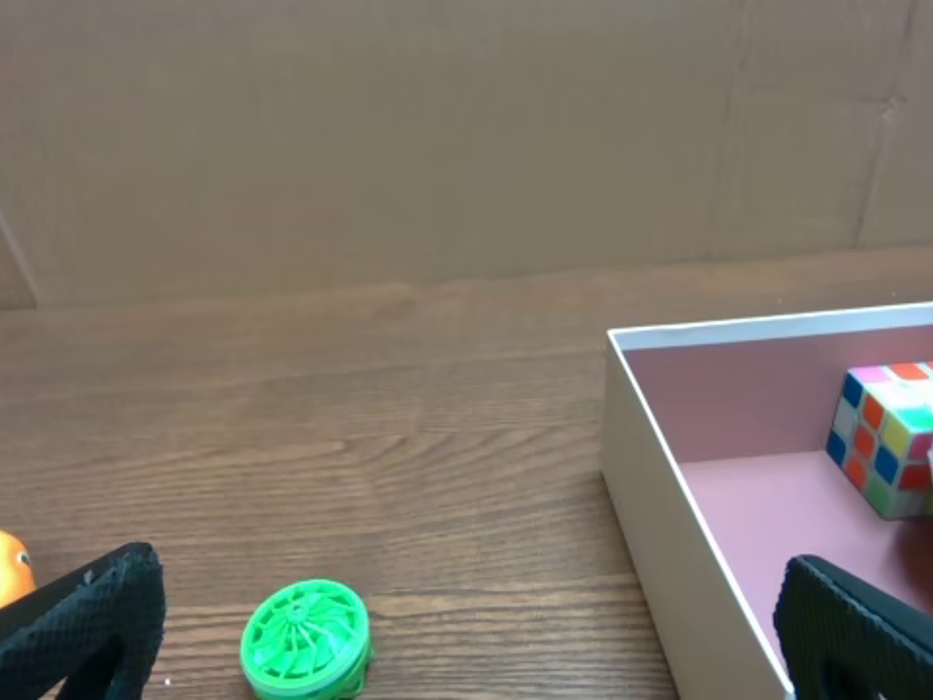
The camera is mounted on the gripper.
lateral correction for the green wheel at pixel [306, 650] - left
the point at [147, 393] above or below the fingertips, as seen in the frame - above
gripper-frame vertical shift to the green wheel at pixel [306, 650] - 0.143 meters down
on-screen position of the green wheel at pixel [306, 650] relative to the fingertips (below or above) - below
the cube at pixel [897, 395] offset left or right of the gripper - 0.210 meters right
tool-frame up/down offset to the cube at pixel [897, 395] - 0.084 meters down
